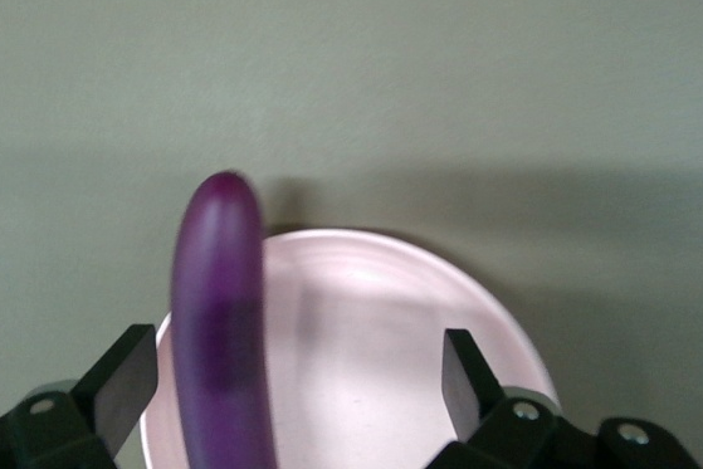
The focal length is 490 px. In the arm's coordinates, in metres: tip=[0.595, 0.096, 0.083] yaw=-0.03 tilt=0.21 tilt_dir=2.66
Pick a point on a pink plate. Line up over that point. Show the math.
Pink plate: at (365, 331)
Going straight down, the gripper lands at: (340, 297)
Gap right in the picture: about 0.012 m
Gap up in the picture: about -0.017 m
Picture right, in the arm's axes = (cos(yaw), sin(yaw)) = (cos(-0.03), sin(-0.03)) = (1.000, -0.030)
Picture up, in the arm's axes = (-sin(yaw), cos(yaw)) = (0.030, 1.000)
Move = gap right * picture right + gap up * picture up = 0.012 * (1.000, -0.030) + (-0.017) * (0.030, 1.000) = (0.011, -0.017) m
New position = tip + move = (0.595, 0.096) + (0.011, -0.017) = (0.606, 0.079) m
Distance to move = sqrt(0.011^2 + (-0.017)^2) = 0.02025 m
Lined up already (within 0.02 m)? 0.02025 >= 0.02, so no
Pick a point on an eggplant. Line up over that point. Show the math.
Eggplant: at (223, 318)
Going straight down, the gripper lands at: (340, 297)
Gap right in the picture: about -0.036 m
Gap up in the picture: about 0.006 m, ignoring height (the point only appears below the landing spot because of the viewpoint)
Picture right, in the arm's axes = (cos(yaw), sin(yaw)) = (cos(-0.03), sin(-0.03)) = (1.000, -0.030)
Picture up, in the arm's axes = (-sin(yaw), cos(yaw)) = (0.030, 1.000)
Move = gap right * picture right + gap up * picture up = -0.036 * (1.000, -0.030) + 0.006 * (0.030, 1.000) = (-0.036, 0.007) m
New position = tip + move = (0.595, 0.096) + (-0.036, 0.007) = (0.559, 0.103) m
Distance to move = sqrt((-0.036)^2 + 0.007^2) = 0.037 m
Lined up already (within 0.02 m)? 0.037 >= 0.02, so no
